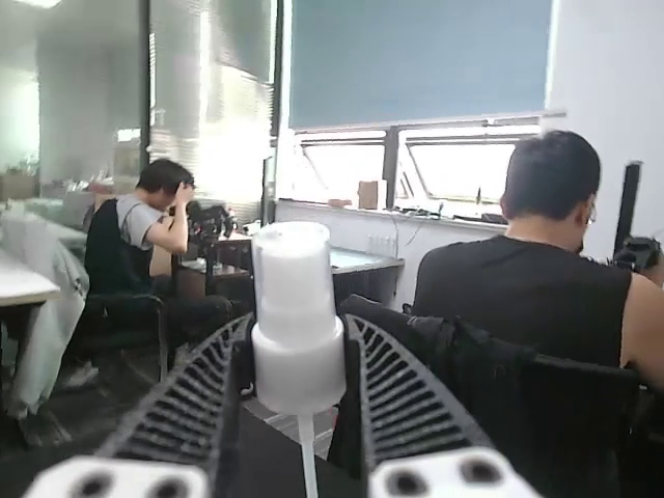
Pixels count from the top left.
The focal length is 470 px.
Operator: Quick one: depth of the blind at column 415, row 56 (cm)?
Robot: 275.3 cm from the camera.
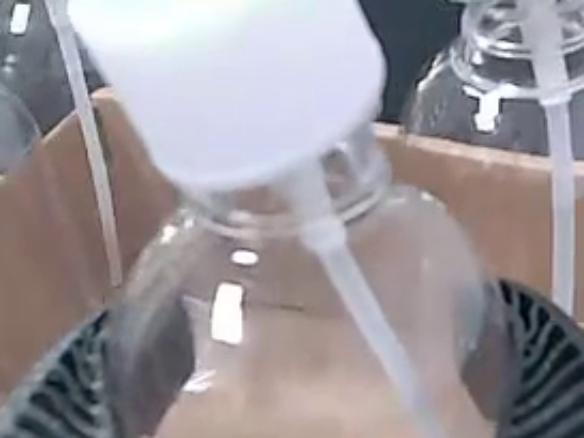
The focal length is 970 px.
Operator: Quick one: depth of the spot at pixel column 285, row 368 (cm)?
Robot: 10.7 cm from the camera.
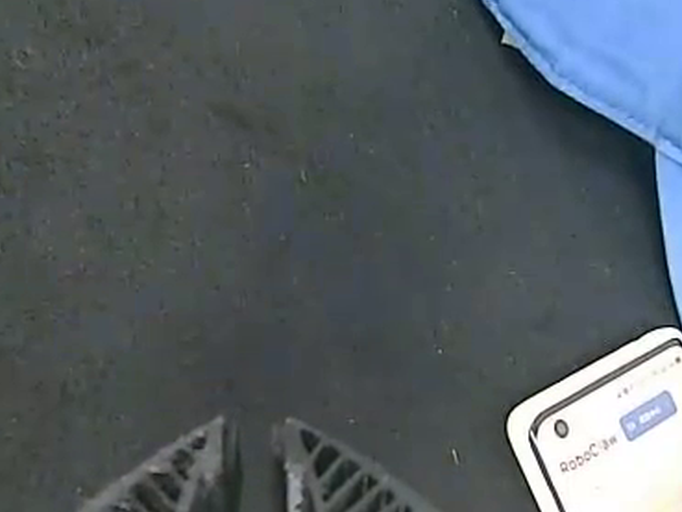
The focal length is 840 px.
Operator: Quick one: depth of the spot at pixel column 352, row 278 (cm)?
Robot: 22.0 cm from the camera.
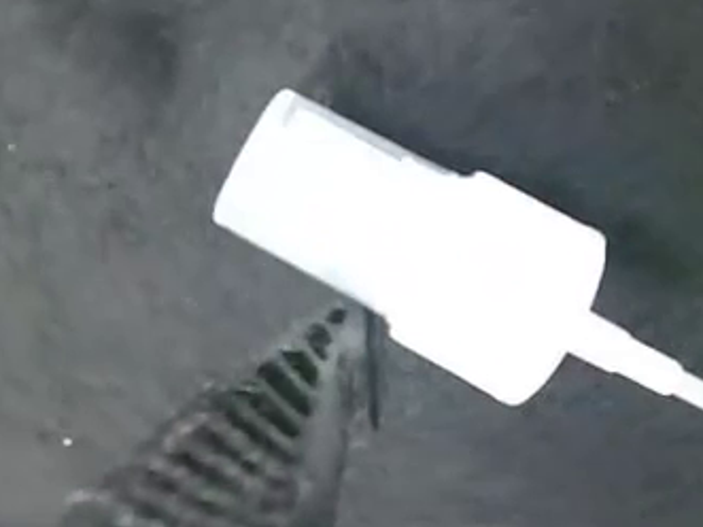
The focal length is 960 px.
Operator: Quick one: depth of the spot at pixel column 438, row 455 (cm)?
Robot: 14.6 cm from the camera.
